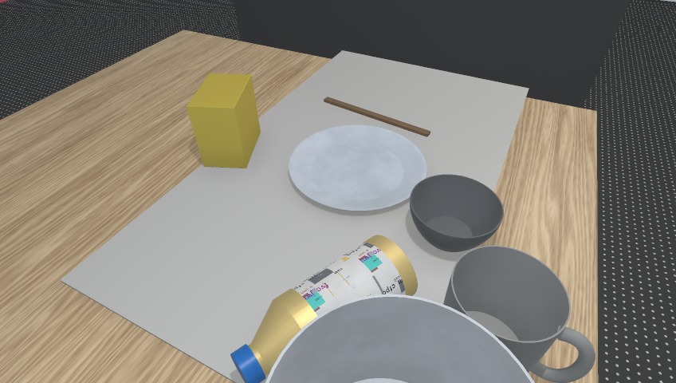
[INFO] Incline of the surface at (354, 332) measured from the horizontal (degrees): 88
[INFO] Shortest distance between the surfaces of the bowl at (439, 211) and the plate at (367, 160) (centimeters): 2.2
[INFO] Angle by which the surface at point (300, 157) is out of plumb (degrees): 68
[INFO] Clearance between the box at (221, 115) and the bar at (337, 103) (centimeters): 12.8
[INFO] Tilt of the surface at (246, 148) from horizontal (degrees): 90
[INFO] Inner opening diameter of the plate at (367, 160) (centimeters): 17.3
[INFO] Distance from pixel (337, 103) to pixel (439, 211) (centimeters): 27.6
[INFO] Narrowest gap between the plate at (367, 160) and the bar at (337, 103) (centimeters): 3.3
